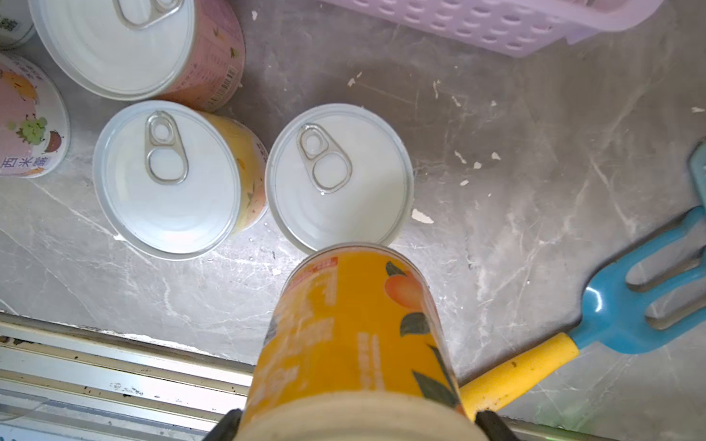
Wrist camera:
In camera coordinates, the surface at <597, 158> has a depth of 8.6 inches.
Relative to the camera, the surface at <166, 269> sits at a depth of 9.6 inches.
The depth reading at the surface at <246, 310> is 9.7 inches.
